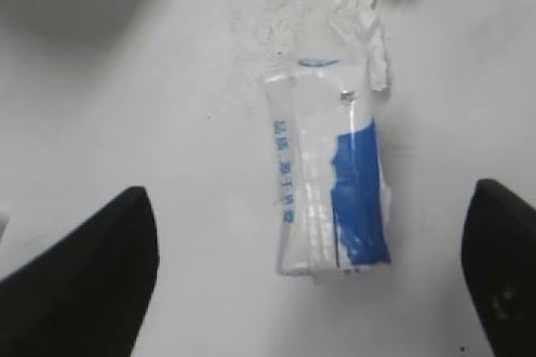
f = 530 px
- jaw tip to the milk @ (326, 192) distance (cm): 4
